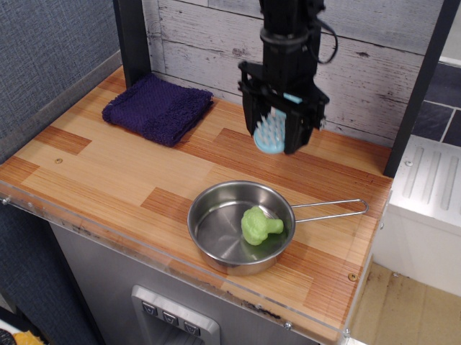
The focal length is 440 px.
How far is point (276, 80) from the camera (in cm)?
38.3
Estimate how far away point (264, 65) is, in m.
0.39
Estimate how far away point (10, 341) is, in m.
0.26
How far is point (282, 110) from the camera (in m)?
0.41
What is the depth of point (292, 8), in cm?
33.9
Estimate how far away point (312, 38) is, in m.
0.38
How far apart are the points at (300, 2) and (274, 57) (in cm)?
4.9
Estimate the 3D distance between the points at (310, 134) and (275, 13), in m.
0.12
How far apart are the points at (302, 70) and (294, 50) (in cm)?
2.6
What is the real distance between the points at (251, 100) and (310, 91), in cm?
6.3
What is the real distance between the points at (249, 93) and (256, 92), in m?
0.008
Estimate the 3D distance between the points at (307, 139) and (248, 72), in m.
0.09
